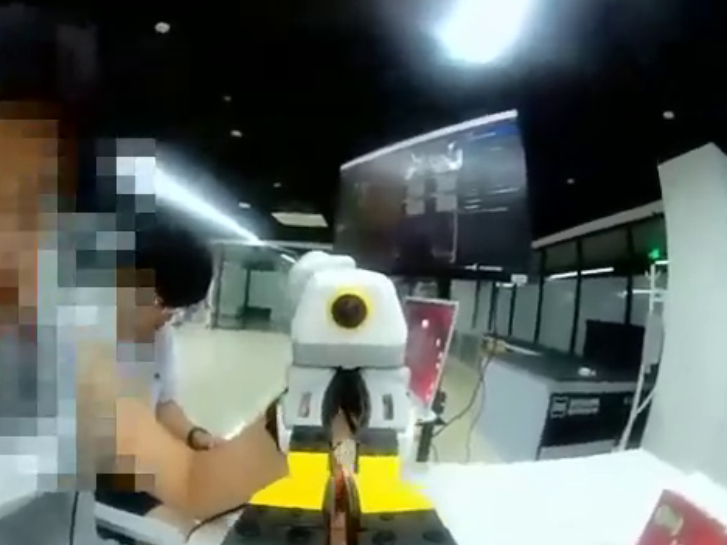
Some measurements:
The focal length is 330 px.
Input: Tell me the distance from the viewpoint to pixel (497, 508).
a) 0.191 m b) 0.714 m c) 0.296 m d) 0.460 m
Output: d
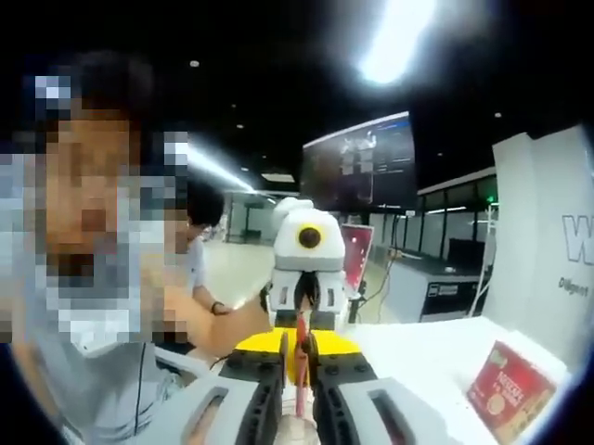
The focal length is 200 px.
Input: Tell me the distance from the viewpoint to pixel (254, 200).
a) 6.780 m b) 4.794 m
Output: b
